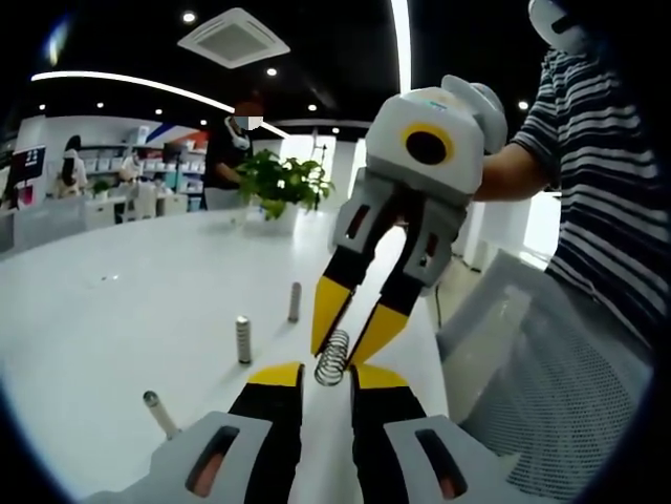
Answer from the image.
From the camera's point of view, is the surface at (209, 113) or the spring located at (332, 357) farther away?
the surface at (209, 113)
How far apart, point to point, are the surface at (209, 113) and the surface at (287, 266)? Answer in meters.
approx. 5.34 meters
Distance, the spring located at (332, 357) to the surface at (297, 211)? Answer in meters.
approx. 0.77 meters
The surface at (408, 264) is how far from the camera? Answer in meters.
approx. 0.13 meters
